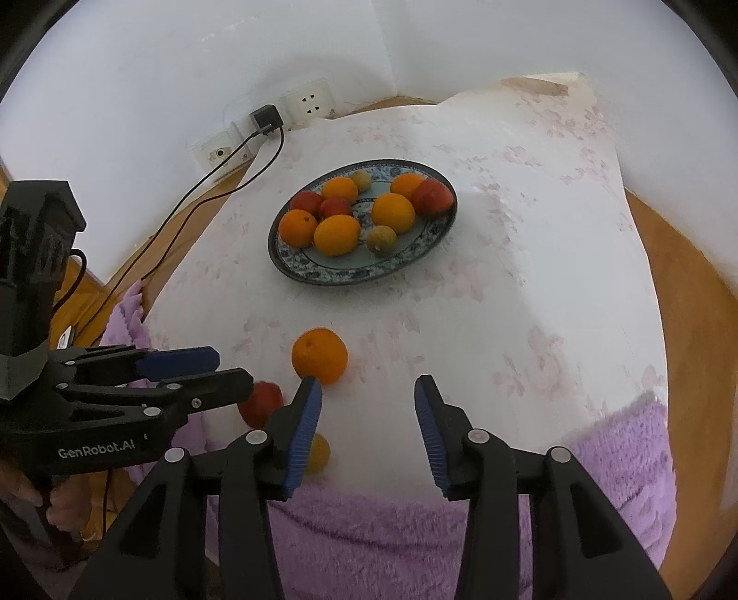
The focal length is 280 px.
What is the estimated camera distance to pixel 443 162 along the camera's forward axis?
0.29 meters

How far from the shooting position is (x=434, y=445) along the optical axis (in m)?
0.09

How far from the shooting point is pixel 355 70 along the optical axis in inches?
16.01

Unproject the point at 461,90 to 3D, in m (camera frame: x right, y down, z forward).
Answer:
(0.148, -0.358, 0.343)

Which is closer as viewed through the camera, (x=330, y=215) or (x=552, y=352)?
(x=552, y=352)

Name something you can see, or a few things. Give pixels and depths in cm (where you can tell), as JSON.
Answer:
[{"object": "red apple", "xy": [260, 402], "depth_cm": 16.0}, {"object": "small yellow fruit", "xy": [318, 455], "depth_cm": 14.0}, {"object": "purple towel", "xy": [599, 462]}, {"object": "black charger", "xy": [265, 118], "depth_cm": 34.8}, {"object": "blue-patterned plate", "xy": [332, 277], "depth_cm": 21.7}]

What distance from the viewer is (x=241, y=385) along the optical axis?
139 millimetres

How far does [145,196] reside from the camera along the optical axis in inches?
14.49

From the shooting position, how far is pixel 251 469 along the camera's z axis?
0.06 metres

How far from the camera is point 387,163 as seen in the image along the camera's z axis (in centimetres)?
28.3

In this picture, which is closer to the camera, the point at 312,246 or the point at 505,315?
the point at 505,315

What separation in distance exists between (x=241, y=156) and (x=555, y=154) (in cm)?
49.8

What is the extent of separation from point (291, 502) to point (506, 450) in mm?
125

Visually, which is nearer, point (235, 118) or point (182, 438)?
point (182, 438)

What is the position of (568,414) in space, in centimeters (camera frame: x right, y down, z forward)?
(11.8, 6.2, 13.1)

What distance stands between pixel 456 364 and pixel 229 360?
6.91 inches

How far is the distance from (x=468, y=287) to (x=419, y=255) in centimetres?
4.3

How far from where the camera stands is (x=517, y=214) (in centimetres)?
22.2
